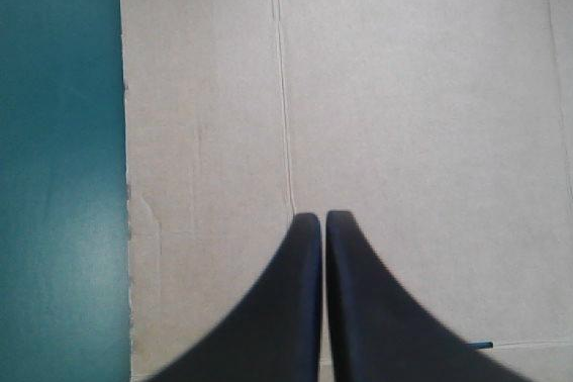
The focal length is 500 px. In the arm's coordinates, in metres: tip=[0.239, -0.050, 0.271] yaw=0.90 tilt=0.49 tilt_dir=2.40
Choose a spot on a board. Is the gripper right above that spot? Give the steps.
Board: pixel (202, 142)
Where the gripper would land: (312, 206)
Offset right in the image ~ -0.071 m
Offset up in the image ~ 0.042 m
Image right, in the arm's axes = (cos(yaw), sin(yaw)) = (cos(0.90), sin(0.90)) = (0.622, 0.783)
Image up, in the arm's axes = (-sin(yaw), cos(yaw)) = (-0.783, 0.622)
Move = offset right * image right + offset up * image up = -0.071 * (0.622, 0.783) + 0.042 * (-0.783, 0.622) = (-0.077, -0.029) m
Target = tip + move = (0.239, -0.050) + (-0.077, -0.029) = (0.162, -0.079) m
Distance to move = sqrt((-0.077)**2 + (-0.029)**2) = 0.082 m
Lined up (within 0.02 m)? 0.082 >= 0.02, so no
